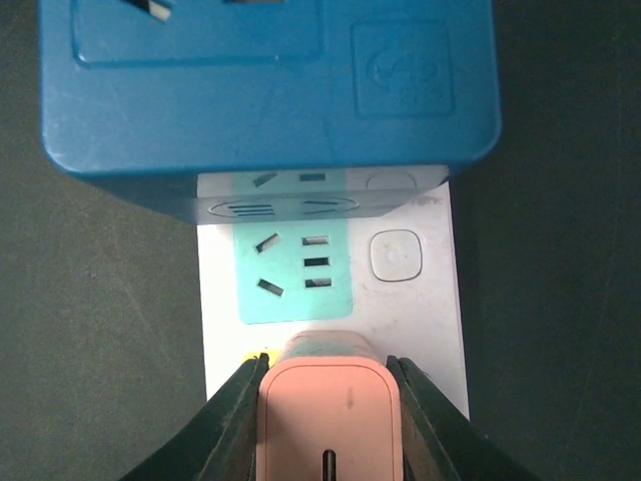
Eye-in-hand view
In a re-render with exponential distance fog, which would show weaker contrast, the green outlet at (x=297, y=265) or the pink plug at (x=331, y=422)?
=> The green outlet.
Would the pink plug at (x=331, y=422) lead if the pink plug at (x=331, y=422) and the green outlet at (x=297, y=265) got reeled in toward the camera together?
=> Yes.
